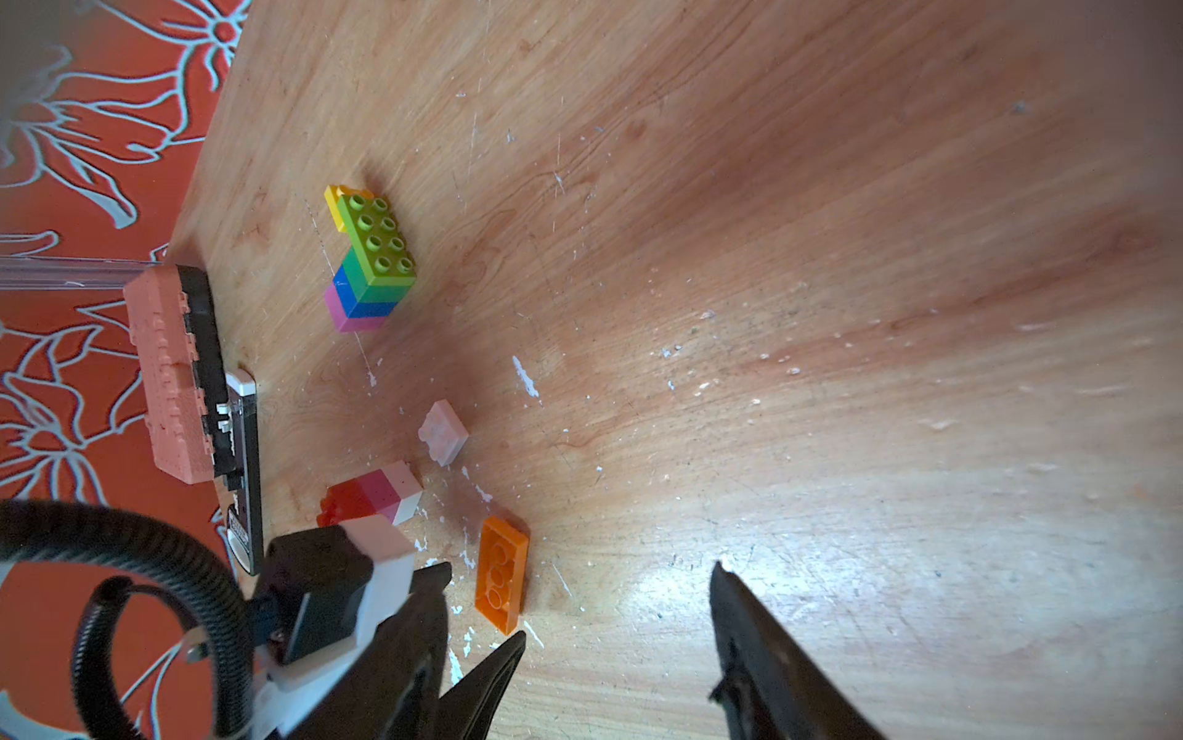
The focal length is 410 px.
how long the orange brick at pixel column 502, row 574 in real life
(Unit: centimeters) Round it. 7
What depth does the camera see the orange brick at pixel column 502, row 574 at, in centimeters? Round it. 26
